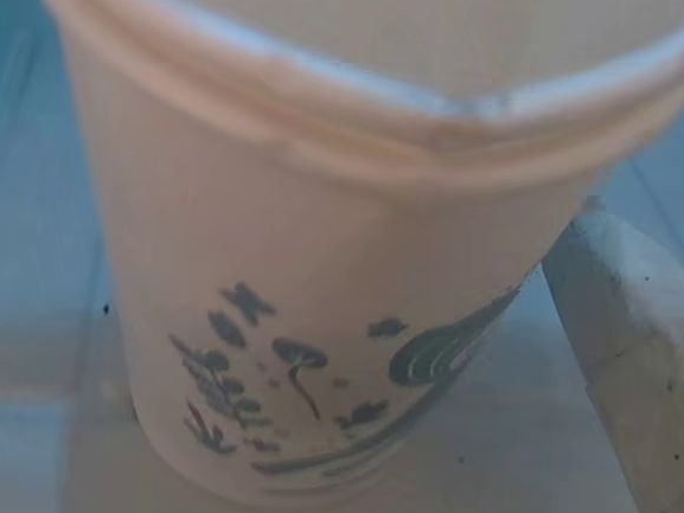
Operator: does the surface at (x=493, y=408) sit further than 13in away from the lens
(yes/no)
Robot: No
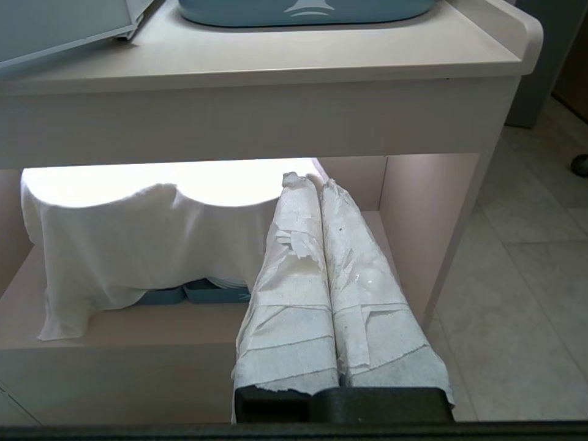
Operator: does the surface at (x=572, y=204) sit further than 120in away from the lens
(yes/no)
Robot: No
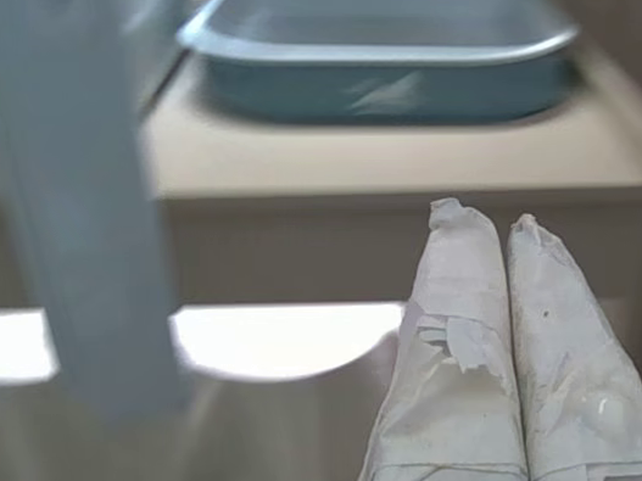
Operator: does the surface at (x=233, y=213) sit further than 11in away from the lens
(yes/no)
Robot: Yes
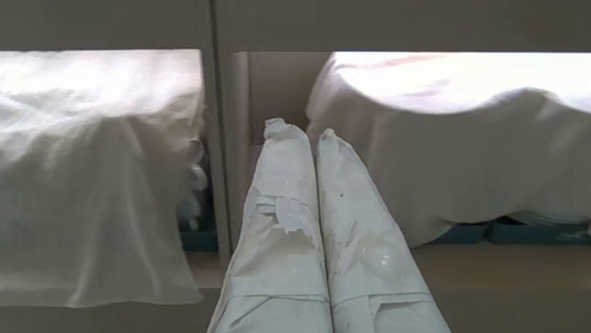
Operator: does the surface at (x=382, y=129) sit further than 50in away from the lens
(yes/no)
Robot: No
